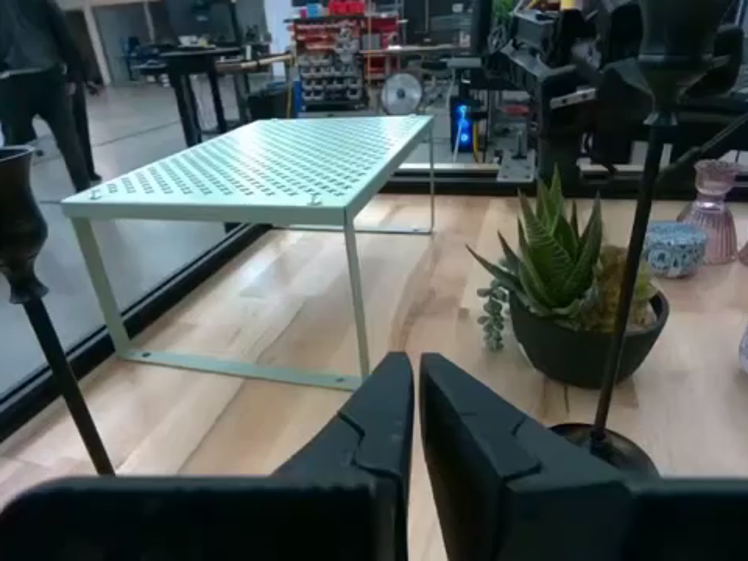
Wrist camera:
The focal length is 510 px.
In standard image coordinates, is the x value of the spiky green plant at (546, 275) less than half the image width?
no

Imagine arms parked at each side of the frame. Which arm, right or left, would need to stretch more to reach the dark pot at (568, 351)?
left

